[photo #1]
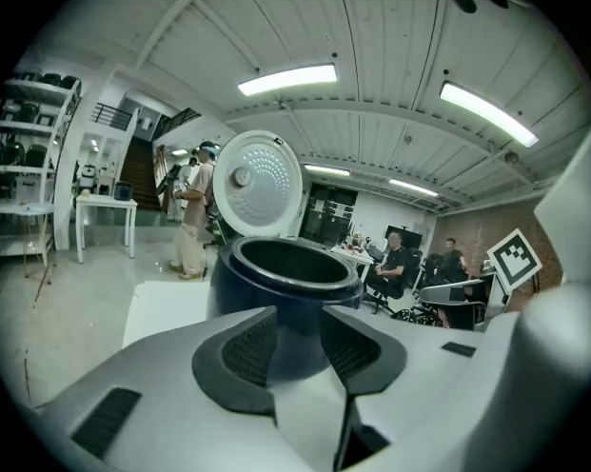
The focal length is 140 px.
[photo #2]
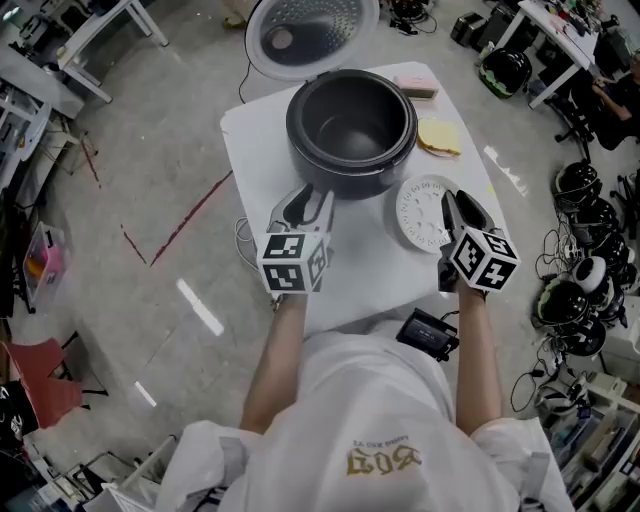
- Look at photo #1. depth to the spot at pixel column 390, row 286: 1.76 metres
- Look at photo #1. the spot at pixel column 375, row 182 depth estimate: 3.75 metres
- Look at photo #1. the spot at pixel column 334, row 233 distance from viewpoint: 4.70 metres
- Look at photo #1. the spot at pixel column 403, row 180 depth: 2.91 metres
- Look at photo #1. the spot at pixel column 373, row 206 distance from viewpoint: 4.31 metres
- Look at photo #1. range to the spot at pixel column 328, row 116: 1.97 metres
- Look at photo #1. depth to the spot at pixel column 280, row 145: 0.34 metres
